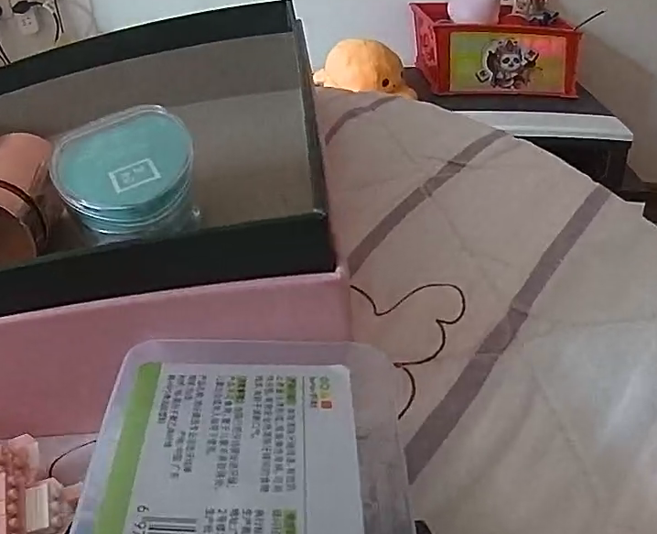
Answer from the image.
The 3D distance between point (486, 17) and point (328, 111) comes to 94.8 cm.
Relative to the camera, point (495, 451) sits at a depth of 12.9 cm.
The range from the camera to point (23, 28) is 112.5 cm.
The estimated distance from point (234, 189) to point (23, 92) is 17.7 cm.
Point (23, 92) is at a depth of 30.1 cm.
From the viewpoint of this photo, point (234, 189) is 23.4 cm away.
